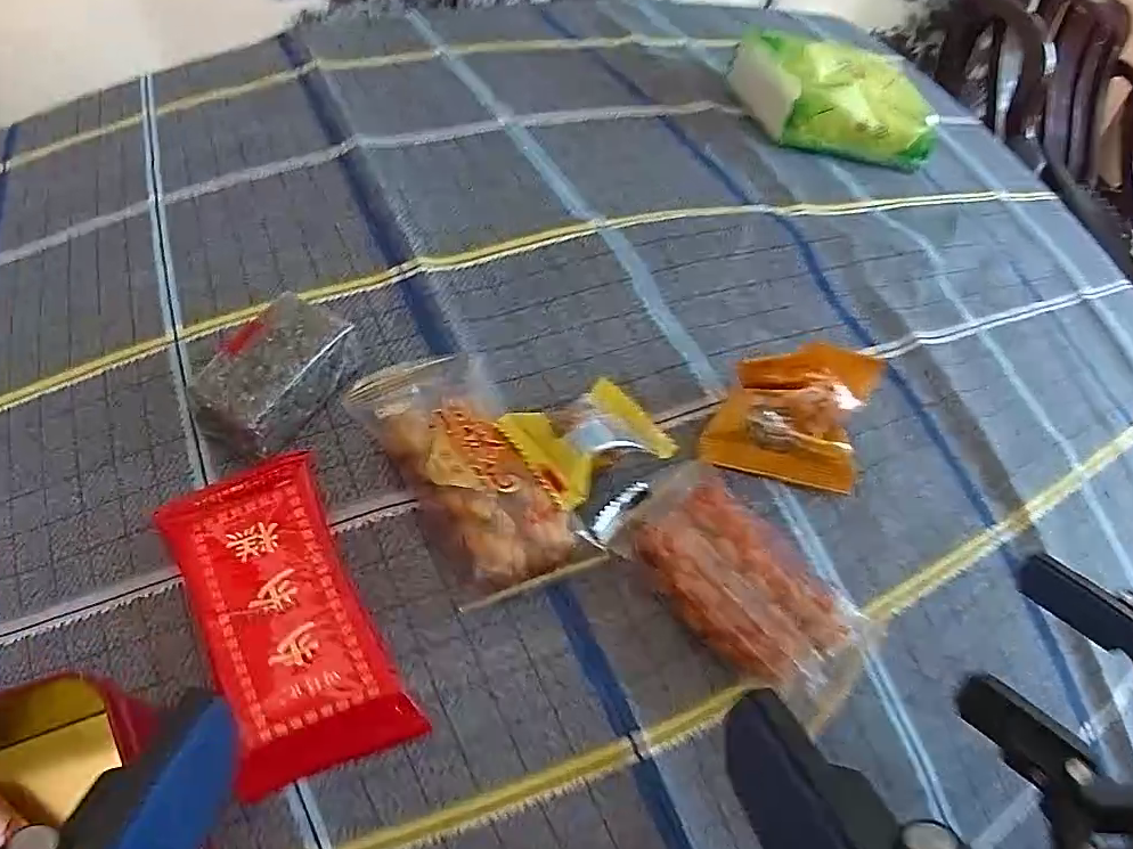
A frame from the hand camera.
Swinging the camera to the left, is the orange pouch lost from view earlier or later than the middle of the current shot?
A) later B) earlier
B)

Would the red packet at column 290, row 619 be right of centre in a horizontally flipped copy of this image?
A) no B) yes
B)

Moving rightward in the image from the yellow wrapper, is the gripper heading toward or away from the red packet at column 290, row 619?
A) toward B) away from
B)

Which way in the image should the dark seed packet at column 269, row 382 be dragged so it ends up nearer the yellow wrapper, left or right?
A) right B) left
A)

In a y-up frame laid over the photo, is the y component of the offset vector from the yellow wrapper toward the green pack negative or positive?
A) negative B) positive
B)

